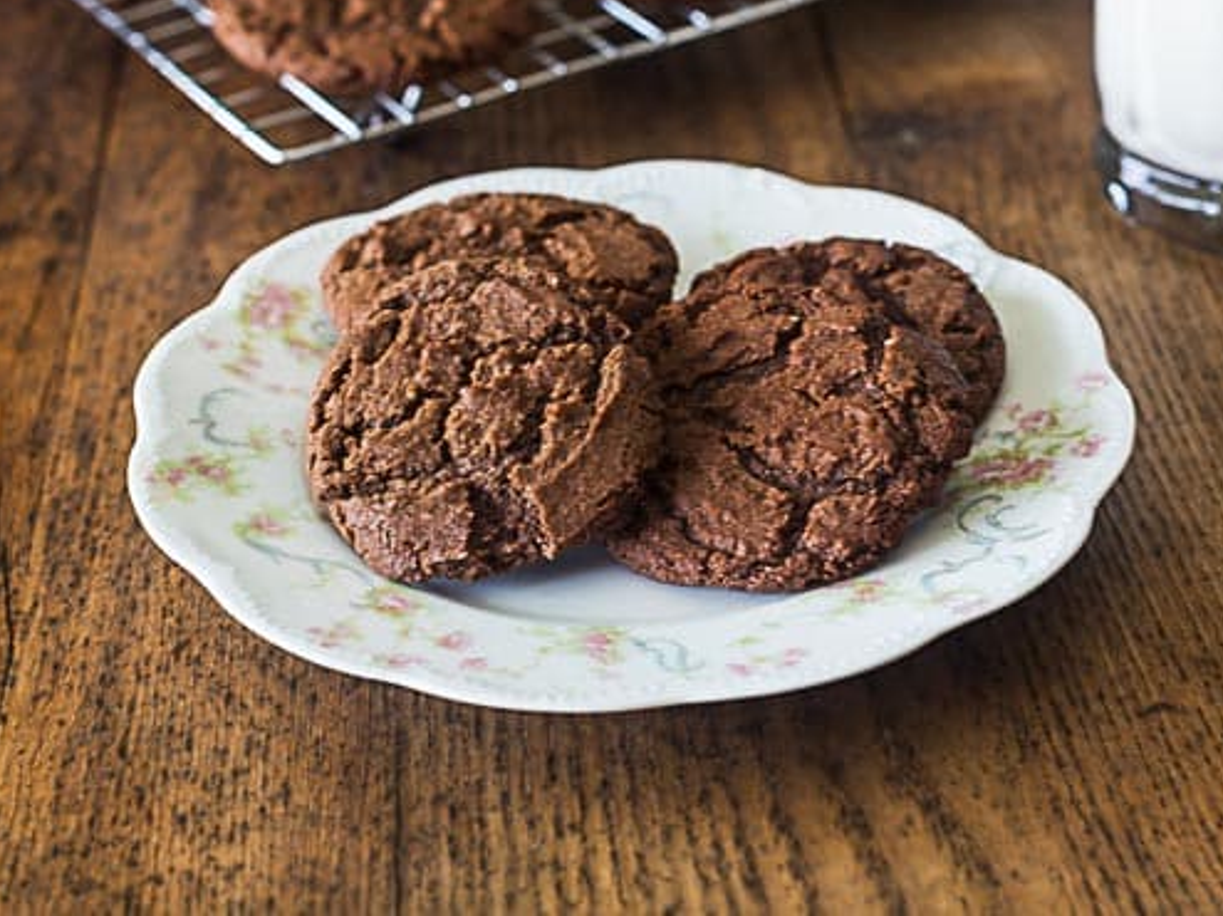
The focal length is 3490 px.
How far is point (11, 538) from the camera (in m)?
0.767
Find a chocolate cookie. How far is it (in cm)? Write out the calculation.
Pixel: (790, 439)
Edges: (615, 555), (934, 342)
Apparent size = sqrt((934 - 615)^2 + (555 - 342)^2) = 384 px
Physical size ≈ 7.8 cm
Depth = focal length * physical size / apparent size = 3490 * 7.8 / 384 = 70.9 cm
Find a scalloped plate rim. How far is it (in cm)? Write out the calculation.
Pixel: (672, 687)
Edges: (129, 464), (1117, 471)
Apparent size = sqrt((1117 - 129)^2 + (471 - 464)^2) = 988 px
Physical size ≈ 19.5 cm
Depth = focal length * physical size / apparent size = 3490 * 19.5 / 988 = 68.9 cm
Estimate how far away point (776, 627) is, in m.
0.685
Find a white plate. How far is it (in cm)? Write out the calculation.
Pixel: (590, 600)
Edges: (137, 496), (1125, 459)
Apparent size = sqrt((1125 - 137)^2 + (496 - 459)^2) = 989 px
Physical size ≈ 20.1 cm
Depth = focal length * physical size / apparent size = 3490 * 20.1 / 989 = 70.9 cm
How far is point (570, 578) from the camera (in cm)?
71.1
